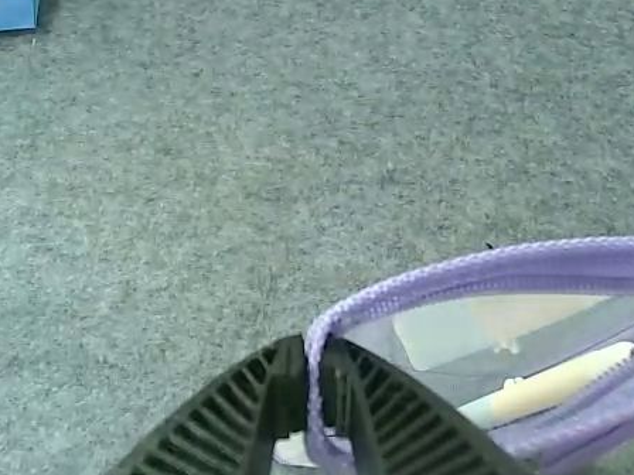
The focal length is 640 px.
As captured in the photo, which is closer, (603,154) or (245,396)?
(245,396)

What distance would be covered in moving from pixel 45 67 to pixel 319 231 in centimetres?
21.8

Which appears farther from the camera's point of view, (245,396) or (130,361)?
(130,361)

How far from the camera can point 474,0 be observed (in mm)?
475

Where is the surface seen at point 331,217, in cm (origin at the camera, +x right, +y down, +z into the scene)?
(0.9, -1.2, 38.6)

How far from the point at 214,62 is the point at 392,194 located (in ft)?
0.515

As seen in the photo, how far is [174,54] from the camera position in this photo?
44.8 cm

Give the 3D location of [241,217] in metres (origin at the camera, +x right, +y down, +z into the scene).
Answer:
(-0.045, -0.012, 0.386)

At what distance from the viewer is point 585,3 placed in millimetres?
472

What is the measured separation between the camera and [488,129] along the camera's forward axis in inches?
16.53

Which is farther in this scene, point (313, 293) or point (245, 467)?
point (313, 293)

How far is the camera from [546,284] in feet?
0.488

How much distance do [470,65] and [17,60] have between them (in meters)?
0.306

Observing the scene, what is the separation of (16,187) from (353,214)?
199 mm

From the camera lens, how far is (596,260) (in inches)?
5.75

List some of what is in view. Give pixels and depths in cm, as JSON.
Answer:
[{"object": "pouch", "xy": [572, 335], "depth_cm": 16.0}]

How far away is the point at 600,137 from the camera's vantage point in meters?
0.418

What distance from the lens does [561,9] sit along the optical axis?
471 mm
